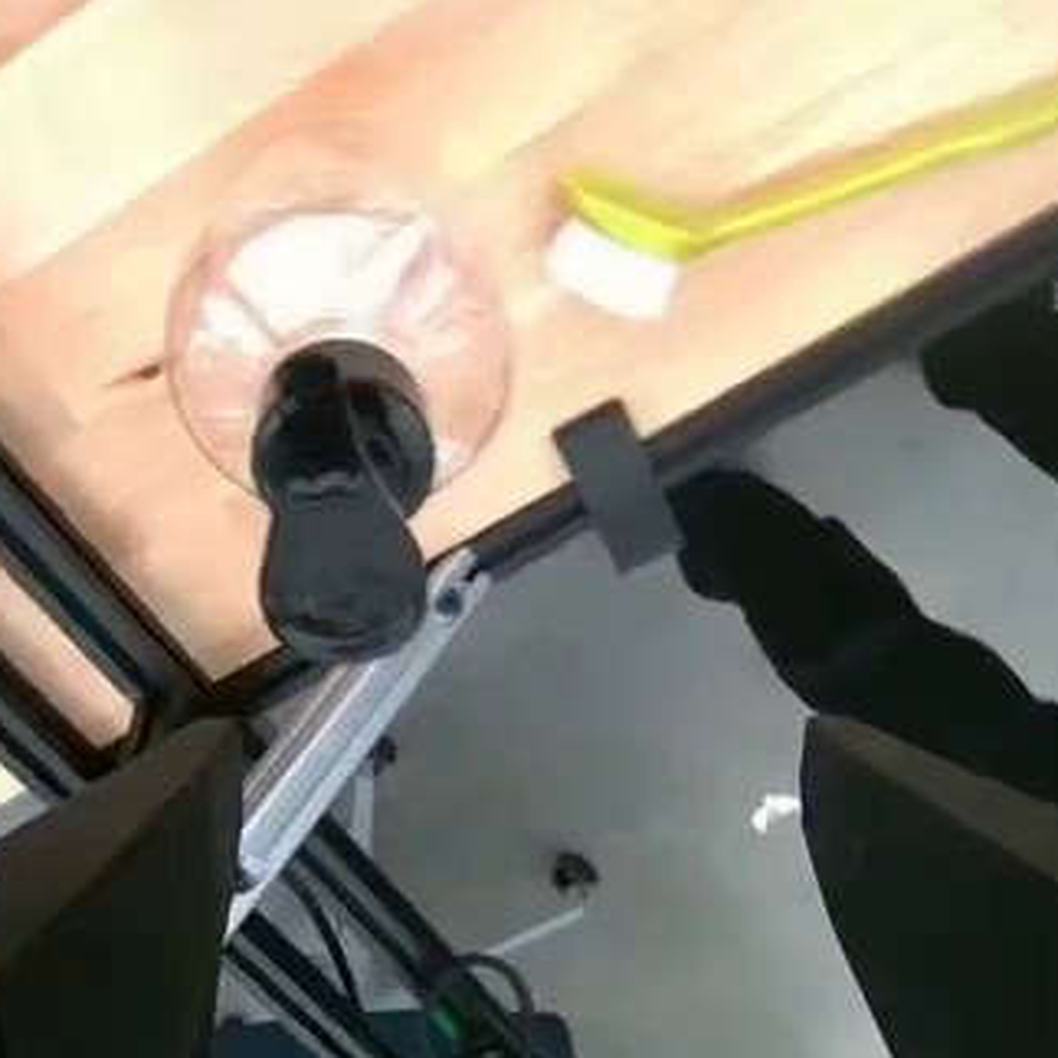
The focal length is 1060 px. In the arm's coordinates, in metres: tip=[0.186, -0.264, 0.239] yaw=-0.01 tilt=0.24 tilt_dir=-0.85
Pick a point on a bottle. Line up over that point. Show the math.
Bottle: at (342, 332)
Going straight down, the gripper lands at: (427, 488)
Offset right in the picture ≈ -0.010 m
Offset up in the picture ≈ 0.014 m
Picture right, in the arm's axes = (cos(yaw), sin(yaw)) = (cos(-0.01), sin(-0.01)) = (1.000, -0.010)
Picture up, in the arm's axes = (-sin(yaw), cos(yaw)) = (0.010, 1.000)
Move = offset right × picture right + offset up × picture up = -0.010 × (1.000, -0.010) + 0.014 × (0.010, 1.000) = (-0.010, 0.014) m
Goal = tip + move = (0.186, -0.264) + (-0.010, 0.014) = (0.176, -0.250) m
Length of the move = √((-0.010)² + 0.014²) = 0.017 m
Lined up already (within 0.02 m)? 0.017 < 0.02, so yes
